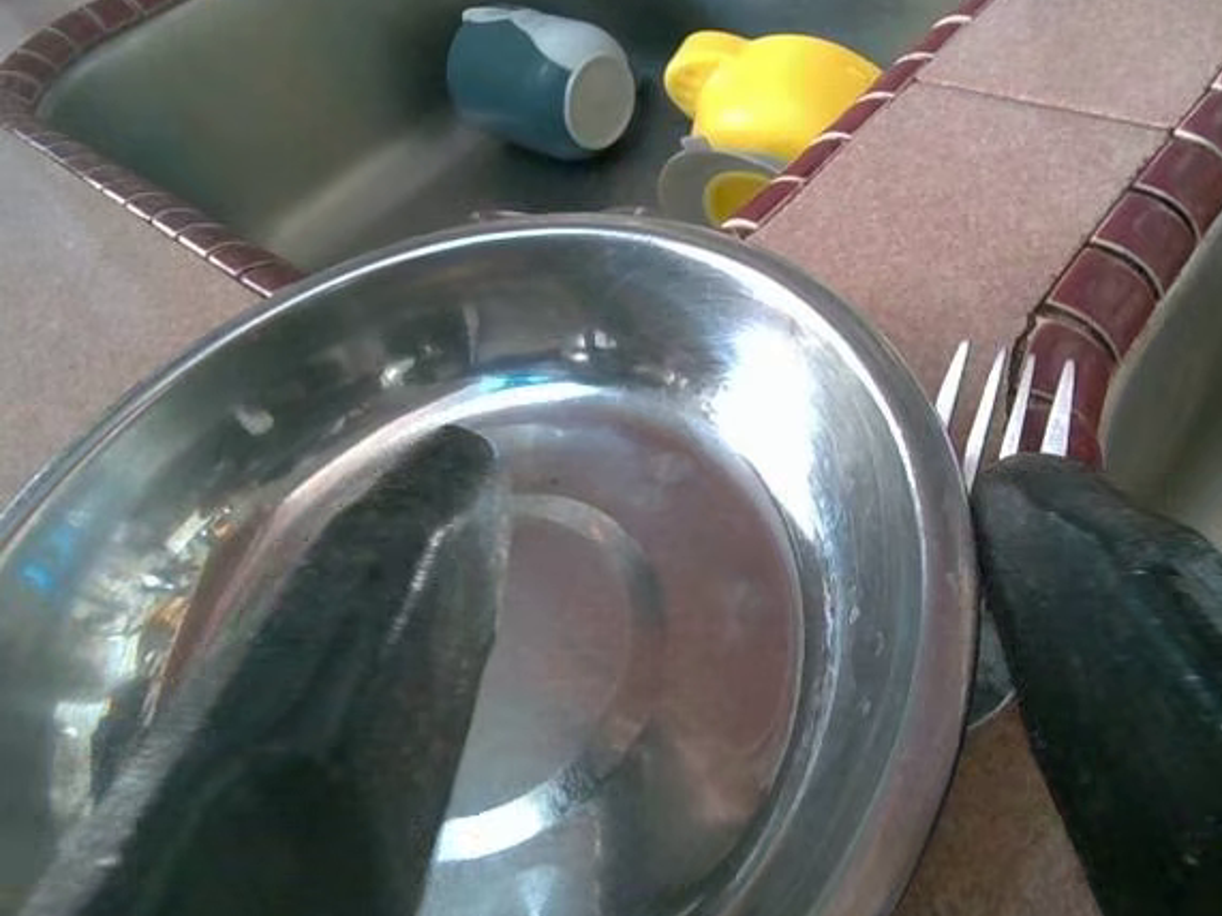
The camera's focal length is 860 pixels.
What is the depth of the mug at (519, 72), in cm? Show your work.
True size ~ 11.3 cm
Edges: (451, 50), (631, 110)
Size in pixels = sqrt((631 - 451)**2 + (110 - 50)**2) = 190 px
Depth = focal length * true size / size in pixels = 860 * 11.3 / 190 = 51.1 cm
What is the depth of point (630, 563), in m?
0.147
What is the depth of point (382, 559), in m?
0.070
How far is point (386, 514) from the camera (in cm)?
7.6
